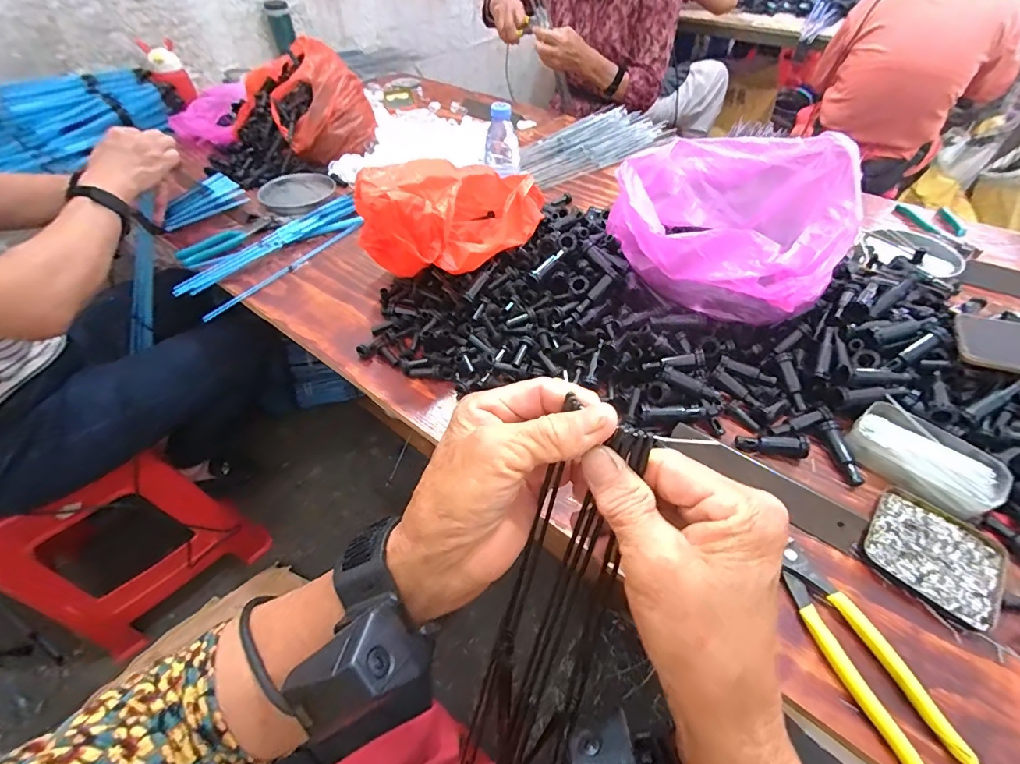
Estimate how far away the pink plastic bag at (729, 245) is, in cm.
52.5
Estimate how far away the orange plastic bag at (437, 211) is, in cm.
58.7
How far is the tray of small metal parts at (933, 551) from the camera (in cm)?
39.3
